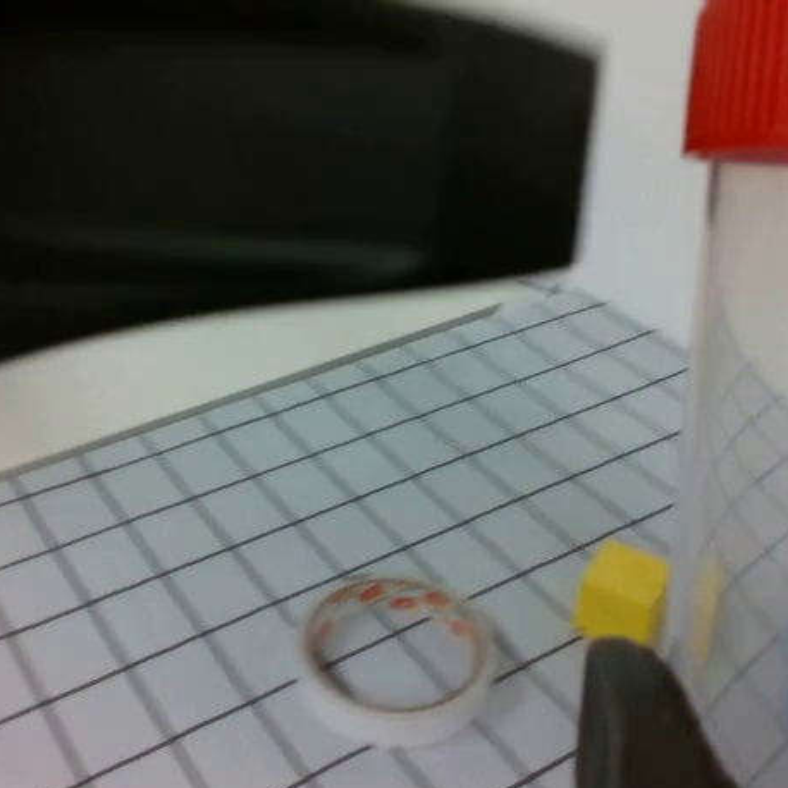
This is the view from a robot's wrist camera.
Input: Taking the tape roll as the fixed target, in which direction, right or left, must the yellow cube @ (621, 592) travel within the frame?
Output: Left.
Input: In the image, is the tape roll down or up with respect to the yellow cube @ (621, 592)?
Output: Down.
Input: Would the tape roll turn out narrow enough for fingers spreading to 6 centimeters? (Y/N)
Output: N.
